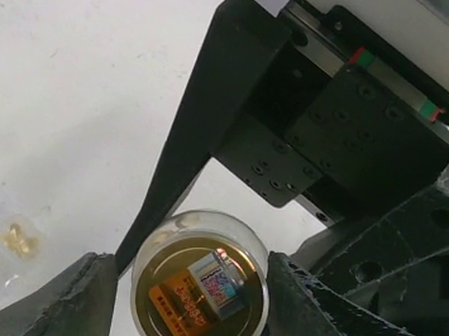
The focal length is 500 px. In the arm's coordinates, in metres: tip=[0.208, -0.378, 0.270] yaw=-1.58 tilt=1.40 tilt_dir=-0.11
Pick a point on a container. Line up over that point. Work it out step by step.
Container: at (200, 292)
Where the gripper would land: (188, 261)
Gap right in the image ≈ 0.001 m
Gap up in the image ≈ -0.011 m
Image right, in the arm's axes = (cos(yaw), sin(yaw)) = (cos(-1.58), sin(-1.58)) = (-0.009, -1.000)
Image up, in the arm's axes = (-sin(yaw), cos(yaw)) = (1.000, -0.009)
Move = gap right × image right + gap up × image up = 0.001 × (-0.009, -1.000) + (-0.011) × (1.000, -0.009) = (-0.011, -0.001) m
Target = tip + move = (0.208, -0.378) + (-0.011, -0.001) = (0.197, -0.379) m
Distance to move = √((-0.011)² + (-0.001)²) = 0.011 m
Already lined up (within 0.02 m)? 0.011 < 0.02, so yes
